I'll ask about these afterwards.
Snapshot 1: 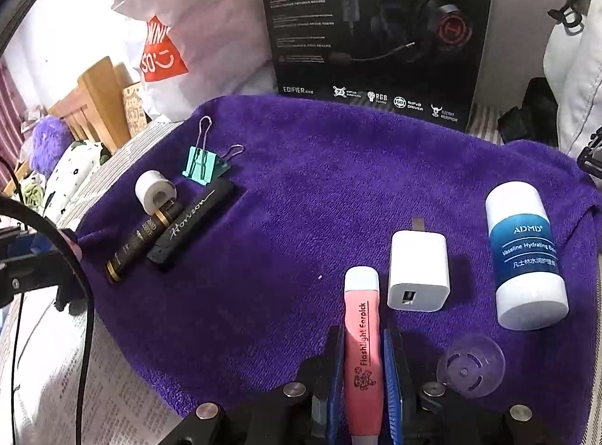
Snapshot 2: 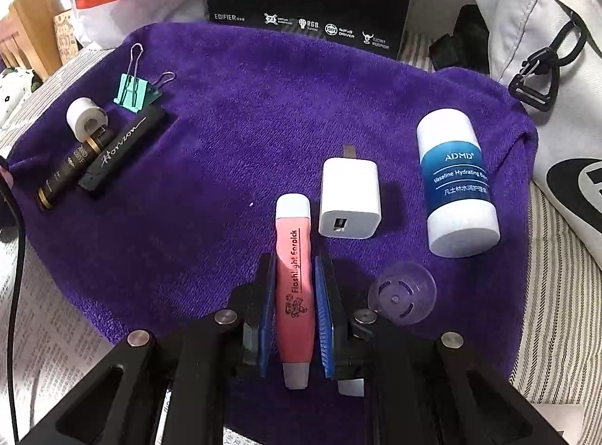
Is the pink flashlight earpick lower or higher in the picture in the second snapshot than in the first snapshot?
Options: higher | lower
higher
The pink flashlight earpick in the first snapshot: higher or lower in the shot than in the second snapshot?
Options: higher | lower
lower
